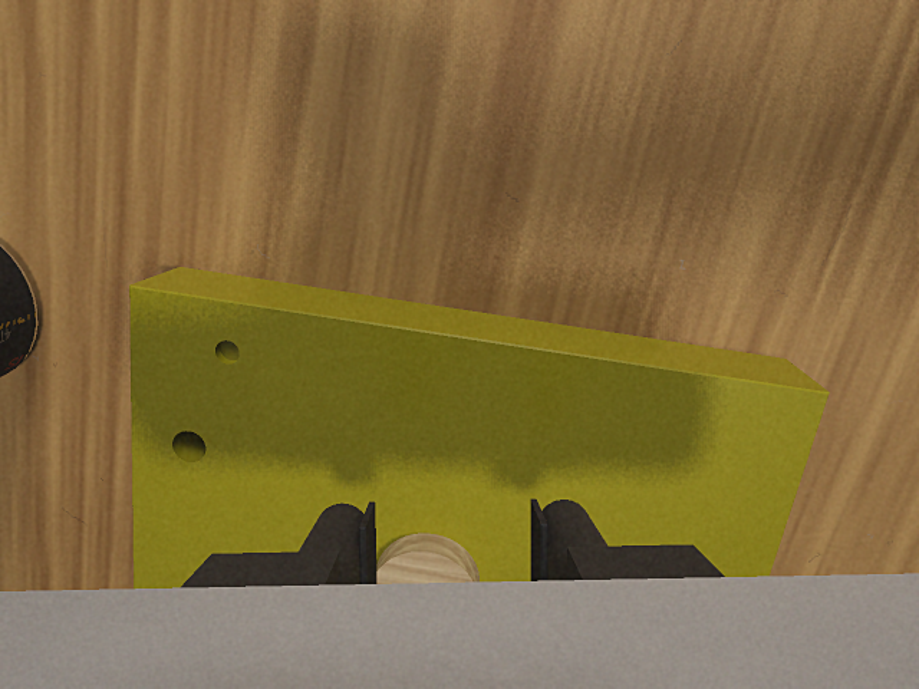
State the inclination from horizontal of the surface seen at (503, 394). Roughly 0 degrees.
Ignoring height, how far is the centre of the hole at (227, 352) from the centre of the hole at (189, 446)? Roughly 32 millimeters.
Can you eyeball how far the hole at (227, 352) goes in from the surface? Roughly 3 millimeters.
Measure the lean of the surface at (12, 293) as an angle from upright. Roughly 0 degrees.
